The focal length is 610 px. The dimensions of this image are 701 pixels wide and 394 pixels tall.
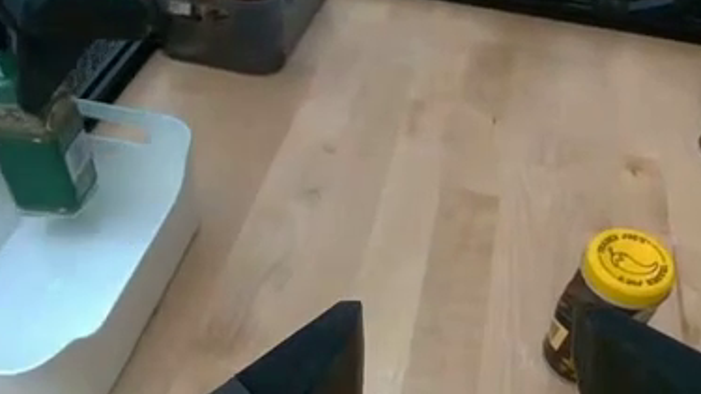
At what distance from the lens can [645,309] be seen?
1.006ft

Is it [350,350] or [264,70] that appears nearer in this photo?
[350,350]

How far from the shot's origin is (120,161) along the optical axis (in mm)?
465

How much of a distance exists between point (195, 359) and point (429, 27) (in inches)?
16.90

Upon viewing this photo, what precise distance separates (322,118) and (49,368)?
312 millimetres

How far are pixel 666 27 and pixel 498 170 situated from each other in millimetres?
308

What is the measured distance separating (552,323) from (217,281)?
230mm

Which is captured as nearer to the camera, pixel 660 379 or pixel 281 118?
pixel 660 379

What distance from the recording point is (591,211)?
47.8cm

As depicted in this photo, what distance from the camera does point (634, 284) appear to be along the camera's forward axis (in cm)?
30.2

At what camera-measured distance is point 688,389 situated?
0.216ft

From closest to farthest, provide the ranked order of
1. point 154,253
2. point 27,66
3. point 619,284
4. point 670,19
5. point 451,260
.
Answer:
point 619,284
point 27,66
point 154,253
point 451,260
point 670,19

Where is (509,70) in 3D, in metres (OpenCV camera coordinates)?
(0.161, -0.128, 0.606)

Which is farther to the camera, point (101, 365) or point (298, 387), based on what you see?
point (101, 365)

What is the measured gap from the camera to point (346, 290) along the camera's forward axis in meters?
0.43

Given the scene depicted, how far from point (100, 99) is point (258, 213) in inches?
7.37

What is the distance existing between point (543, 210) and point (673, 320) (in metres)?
0.13

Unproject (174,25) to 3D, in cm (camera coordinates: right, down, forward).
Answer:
(-15.7, -15.5, 57.6)

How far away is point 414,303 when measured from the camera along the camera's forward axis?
420mm

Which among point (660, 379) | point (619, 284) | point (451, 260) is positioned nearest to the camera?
point (660, 379)

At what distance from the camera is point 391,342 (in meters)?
0.40

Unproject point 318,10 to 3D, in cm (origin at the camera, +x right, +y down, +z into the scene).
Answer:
(-3.2, -20.0, 67.1)

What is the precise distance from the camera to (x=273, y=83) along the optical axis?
585 millimetres
